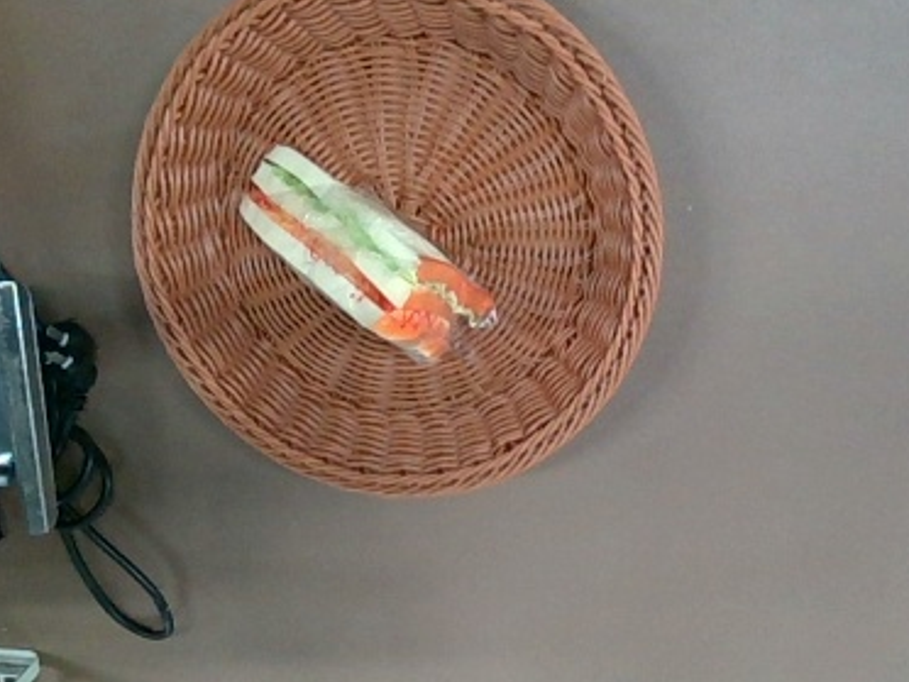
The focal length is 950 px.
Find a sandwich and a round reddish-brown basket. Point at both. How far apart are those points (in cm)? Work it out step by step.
Sandwich: at (370, 250), depth ≈ 46.4 cm
Round reddish-brown basket: at (548, 350), depth ≈ 57.1 cm
Difference across the image ≈ 10.0 cm
Depth difference = 57.1 - 46.4 = 10.7 cm
Straight-line distance = √(difference across the image² + depth difference²) = √(10.0² + 10.7²) = 14.6 cm
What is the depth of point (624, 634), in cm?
66.1
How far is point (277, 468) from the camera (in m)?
0.63
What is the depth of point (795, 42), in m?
0.52
